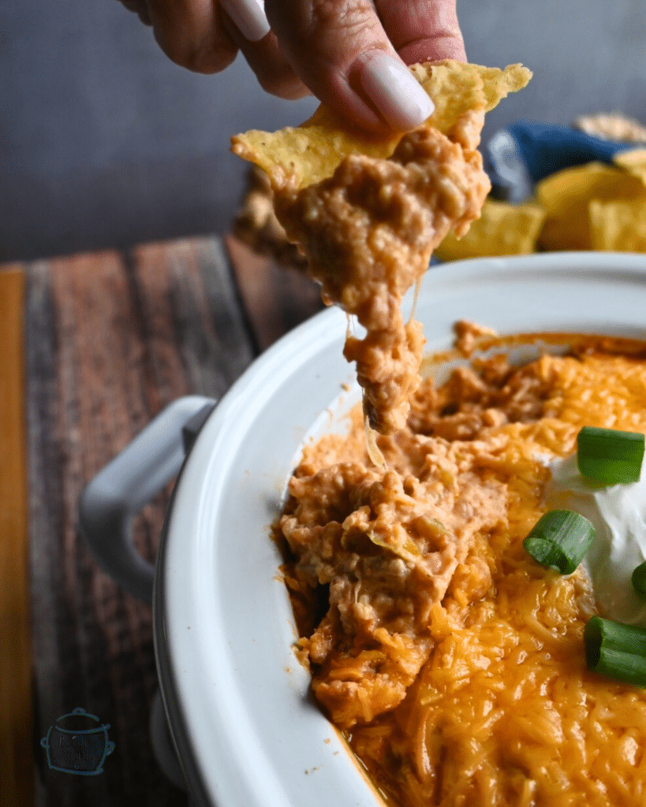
Estimate the distance that separates the orange dip on chip at pixel (384, 215) and the sliced green onion at pixel (559, 540).
A. 1.0 cm
B. 3.9 cm
C. 2.0 cm
D. 7.6 cm
=> D
How long is the orange dip on chip at pixel (384, 215)?
A. 33.7 cm
B. 6.8 cm
C. 11.5 cm
D. 19.7 cm
=> B
Quick check: width of the orange dip on chip at pixel (384, 215)?
A. 1.7 cm
B. 2.4 cm
C. 3.4 cm
D. 4.7 cm
=> D
From the camera, how far is the slow cooker handle?
A. 6.2 cm
B. 17.1 cm
C. 28.4 cm
D. 10.3 cm
=> C
